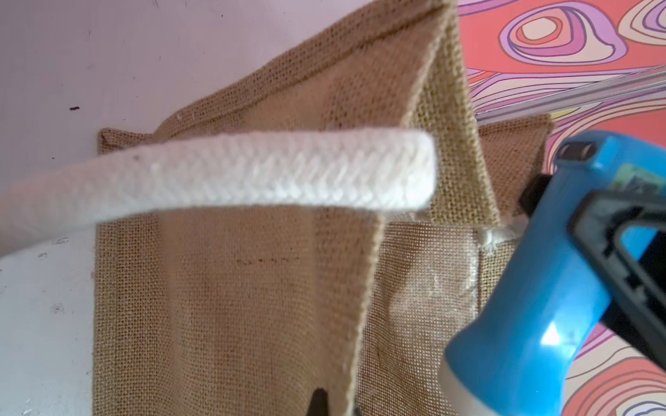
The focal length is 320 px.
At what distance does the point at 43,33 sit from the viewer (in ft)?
0.640

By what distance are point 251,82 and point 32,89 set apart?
16.0cm

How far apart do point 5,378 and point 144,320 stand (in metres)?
0.070

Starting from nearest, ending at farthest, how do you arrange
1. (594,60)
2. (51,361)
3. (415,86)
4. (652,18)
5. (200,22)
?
(415,86), (51,361), (200,22), (652,18), (594,60)

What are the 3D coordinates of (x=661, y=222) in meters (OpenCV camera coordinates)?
(0.110, 0.005, 0.108)

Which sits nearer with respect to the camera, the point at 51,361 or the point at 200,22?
the point at 51,361

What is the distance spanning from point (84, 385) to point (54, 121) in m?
0.154

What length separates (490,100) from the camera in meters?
0.832

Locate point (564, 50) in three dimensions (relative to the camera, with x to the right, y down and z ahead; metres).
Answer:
(0.469, -0.296, 0.669)

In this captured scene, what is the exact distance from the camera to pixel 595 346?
0.683 m

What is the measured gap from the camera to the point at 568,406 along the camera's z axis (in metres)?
0.701

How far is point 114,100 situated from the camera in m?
0.220

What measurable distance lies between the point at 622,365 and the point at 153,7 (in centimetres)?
96.0

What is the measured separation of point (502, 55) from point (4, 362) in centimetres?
83.8

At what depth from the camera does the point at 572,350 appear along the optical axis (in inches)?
5.01

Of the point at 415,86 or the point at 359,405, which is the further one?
the point at 359,405

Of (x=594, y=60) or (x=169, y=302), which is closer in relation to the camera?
(x=169, y=302)

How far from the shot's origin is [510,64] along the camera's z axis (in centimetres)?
71.1

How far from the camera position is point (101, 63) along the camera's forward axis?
0.710 ft

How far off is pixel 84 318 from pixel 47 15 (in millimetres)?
175

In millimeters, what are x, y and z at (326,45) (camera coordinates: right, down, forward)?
(-2, -44, 95)

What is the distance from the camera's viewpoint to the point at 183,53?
26.1 centimetres

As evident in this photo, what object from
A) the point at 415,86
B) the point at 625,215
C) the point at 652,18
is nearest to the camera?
the point at 415,86
